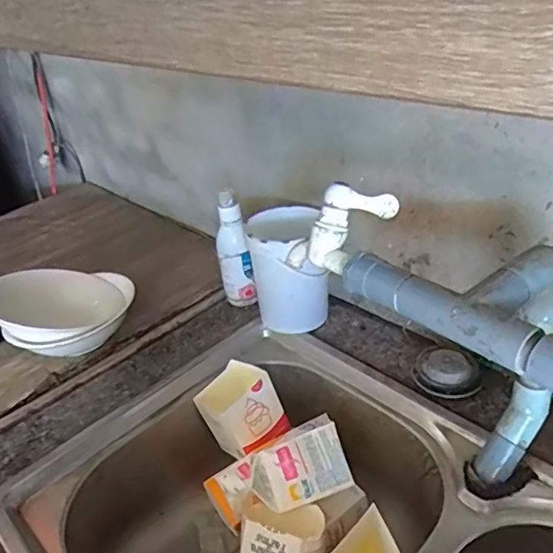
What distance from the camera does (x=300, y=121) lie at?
72.4cm

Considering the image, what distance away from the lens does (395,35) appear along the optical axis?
0.16 meters

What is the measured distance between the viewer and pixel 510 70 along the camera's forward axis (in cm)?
14.1

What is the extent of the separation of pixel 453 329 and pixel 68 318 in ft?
1.81

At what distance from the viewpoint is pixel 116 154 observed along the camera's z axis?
1.26 meters

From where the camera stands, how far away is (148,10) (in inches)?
9.48

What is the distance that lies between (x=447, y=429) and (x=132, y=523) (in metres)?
0.37

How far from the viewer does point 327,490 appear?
59.3cm

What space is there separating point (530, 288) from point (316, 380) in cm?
35.4

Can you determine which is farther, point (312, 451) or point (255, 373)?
point (255, 373)

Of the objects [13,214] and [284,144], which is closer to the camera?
[284,144]

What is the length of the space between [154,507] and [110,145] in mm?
848

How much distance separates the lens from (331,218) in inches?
19.49

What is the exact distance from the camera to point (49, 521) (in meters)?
0.55

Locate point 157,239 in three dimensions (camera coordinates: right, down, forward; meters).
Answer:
(-0.219, -0.068, 1.008)

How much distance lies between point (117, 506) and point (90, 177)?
924mm

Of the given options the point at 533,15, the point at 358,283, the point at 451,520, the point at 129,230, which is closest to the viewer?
the point at 533,15

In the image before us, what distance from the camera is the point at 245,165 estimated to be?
0.87 metres

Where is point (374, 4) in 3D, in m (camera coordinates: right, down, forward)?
(0.029, -0.080, 0.161)

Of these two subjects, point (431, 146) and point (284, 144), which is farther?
point (284, 144)

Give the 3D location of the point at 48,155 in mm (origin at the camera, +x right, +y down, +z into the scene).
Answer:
(-519, -275, 1250)

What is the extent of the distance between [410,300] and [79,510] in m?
0.41

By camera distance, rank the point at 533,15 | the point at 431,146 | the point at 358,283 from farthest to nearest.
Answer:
the point at 431,146
the point at 358,283
the point at 533,15
